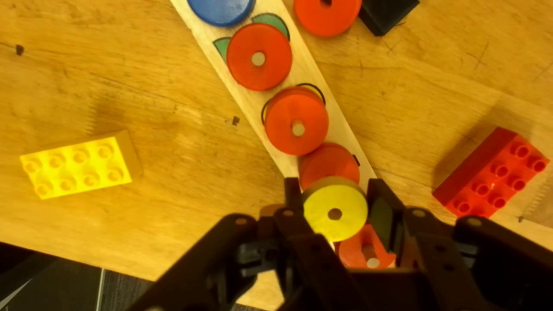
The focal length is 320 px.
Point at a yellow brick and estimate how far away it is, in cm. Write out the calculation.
Position in the image: (80, 166)
Opposite edges: (75, 143), (87, 191)
Apparent size = sqrt((87 - 75)**2 + (191 - 143)**2) = 49 px
True size ~ 3.1 cm
Depth = focal length * true size / apparent size = 320 * 3.1 / 49 = 20.2 cm
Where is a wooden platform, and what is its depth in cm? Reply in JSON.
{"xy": [242, 93], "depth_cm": 19.6}
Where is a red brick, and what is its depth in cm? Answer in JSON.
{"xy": [492, 172], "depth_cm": 20.2}
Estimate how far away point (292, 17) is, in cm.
18.9
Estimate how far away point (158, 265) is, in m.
0.253
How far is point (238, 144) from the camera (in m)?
0.217
